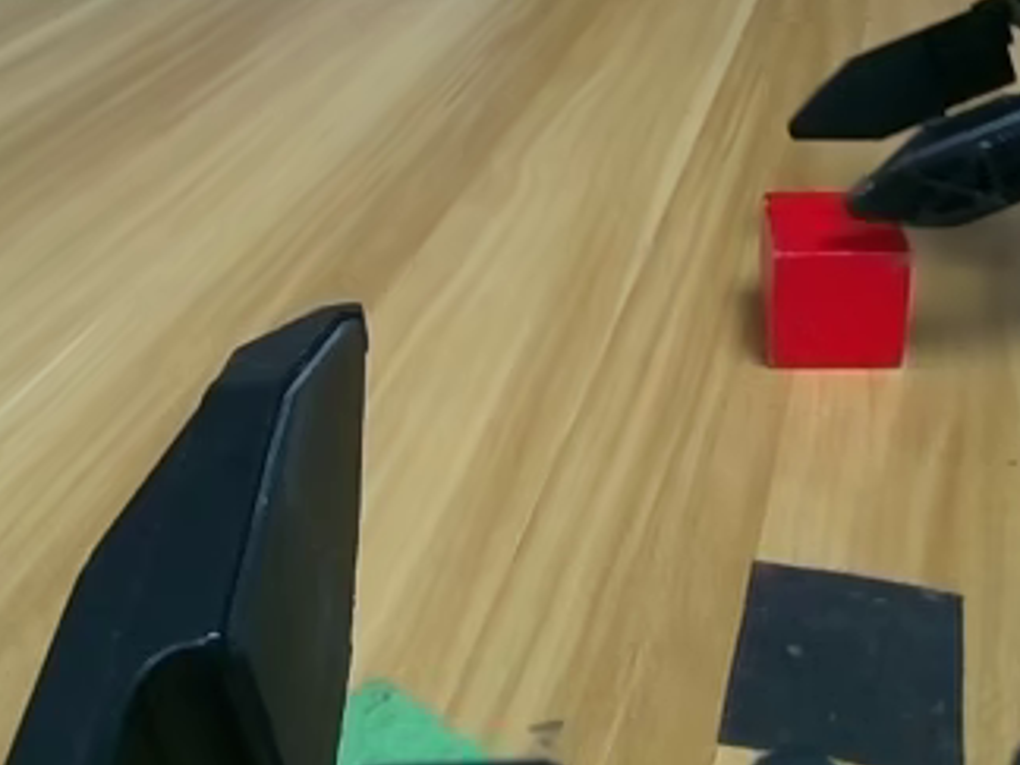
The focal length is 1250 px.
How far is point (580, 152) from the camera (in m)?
0.496
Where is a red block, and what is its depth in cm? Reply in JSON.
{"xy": [838, 275], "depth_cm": 35.4}
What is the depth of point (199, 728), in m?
0.076
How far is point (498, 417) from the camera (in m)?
0.351
